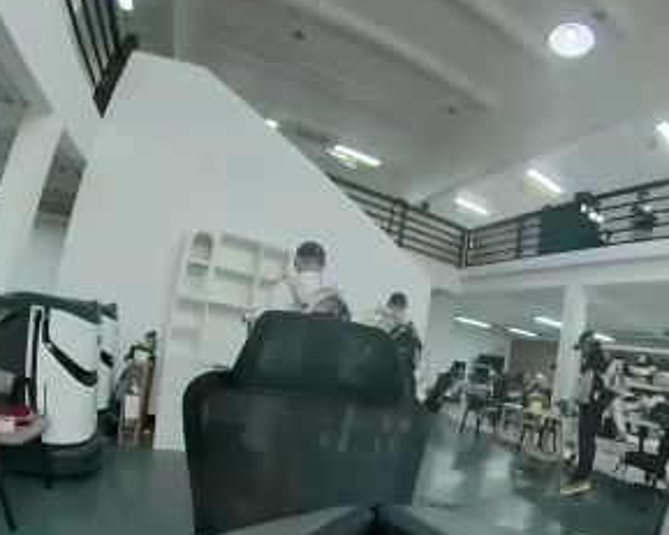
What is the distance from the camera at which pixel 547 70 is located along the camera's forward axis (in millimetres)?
5852

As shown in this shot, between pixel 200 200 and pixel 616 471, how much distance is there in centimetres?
641.2

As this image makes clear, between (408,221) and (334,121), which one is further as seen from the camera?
(334,121)

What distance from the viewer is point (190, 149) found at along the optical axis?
378.5 cm

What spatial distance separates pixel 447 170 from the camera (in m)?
8.830

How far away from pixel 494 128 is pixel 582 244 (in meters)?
3.709

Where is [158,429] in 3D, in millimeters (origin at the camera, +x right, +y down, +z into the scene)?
(-1616, 1395, 2783)

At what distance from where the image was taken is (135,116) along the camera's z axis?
3664 mm

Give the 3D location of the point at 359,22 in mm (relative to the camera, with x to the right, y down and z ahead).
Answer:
(376, -4562, 5991)

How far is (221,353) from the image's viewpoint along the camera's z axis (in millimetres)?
3402

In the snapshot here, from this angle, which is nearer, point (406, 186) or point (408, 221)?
point (408, 221)

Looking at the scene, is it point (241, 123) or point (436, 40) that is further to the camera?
point (436, 40)

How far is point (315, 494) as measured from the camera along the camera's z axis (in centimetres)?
62.8

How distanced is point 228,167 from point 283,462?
3740 millimetres

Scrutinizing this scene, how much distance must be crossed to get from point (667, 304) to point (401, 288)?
4635mm

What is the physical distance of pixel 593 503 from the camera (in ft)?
8.232

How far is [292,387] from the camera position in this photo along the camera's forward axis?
67.5 centimetres

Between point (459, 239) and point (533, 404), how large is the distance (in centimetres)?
465.4

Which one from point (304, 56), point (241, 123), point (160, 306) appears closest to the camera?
point (160, 306)

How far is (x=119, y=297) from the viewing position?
3342mm

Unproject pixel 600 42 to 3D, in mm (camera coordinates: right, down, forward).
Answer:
(4395, -4116, 4694)

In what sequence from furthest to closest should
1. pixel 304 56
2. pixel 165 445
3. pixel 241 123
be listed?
pixel 304 56 > pixel 241 123 > pixel 165 445

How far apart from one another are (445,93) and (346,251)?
16.678 ft
